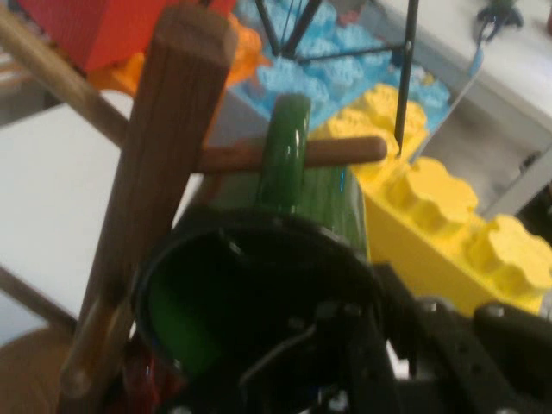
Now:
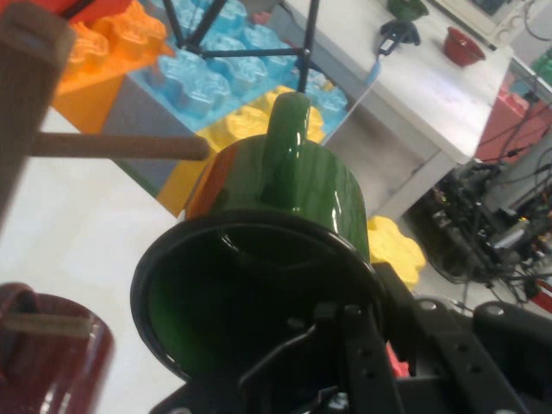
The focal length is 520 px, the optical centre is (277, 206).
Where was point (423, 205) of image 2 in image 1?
[536, 200]
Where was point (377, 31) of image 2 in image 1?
[474, 18]
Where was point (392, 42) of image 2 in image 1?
[493, 27]
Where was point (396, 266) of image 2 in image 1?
[525, 269]
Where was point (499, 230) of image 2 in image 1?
out of view
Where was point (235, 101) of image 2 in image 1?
[333, 105]
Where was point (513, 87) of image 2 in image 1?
out of view
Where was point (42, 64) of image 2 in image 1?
[212, 66]
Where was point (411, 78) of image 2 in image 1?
[518, 62]
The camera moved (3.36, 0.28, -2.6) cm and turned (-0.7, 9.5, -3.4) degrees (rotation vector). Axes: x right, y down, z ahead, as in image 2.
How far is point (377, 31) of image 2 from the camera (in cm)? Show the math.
Match in image 1: (474, 18)
Lens distortion: small
Without the rotation = (474, 18) rotated by (0.7, -9.5, 3.4) degrees = (391, 29)
Parallax in x = 391 - 377 = 14 px
Pixels from centre = 391 - 277 = 114 px
Depth = (focal length * move right - pixels from centre * move ahead) / parallax = (520 * 3.36 - 114 * (-2.6)) / 14 = (1747.2 - (-296.4)) / 14 = 2043.6 / 14 = 146.0 cm
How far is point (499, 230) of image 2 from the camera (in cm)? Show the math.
Match in image 1: out of view, so can't triangulate
Estimated depth: about 221.1 cm
